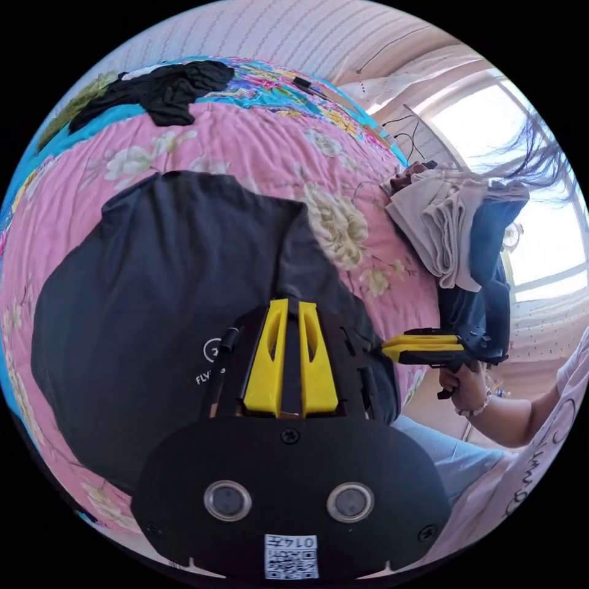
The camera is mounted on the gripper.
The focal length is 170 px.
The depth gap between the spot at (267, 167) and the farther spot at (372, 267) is 70 mm.
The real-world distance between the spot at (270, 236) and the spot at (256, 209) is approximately 45 mm.
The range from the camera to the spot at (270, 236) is 220 mm.
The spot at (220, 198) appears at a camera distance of 189 mm.
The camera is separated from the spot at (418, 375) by 333 mm.
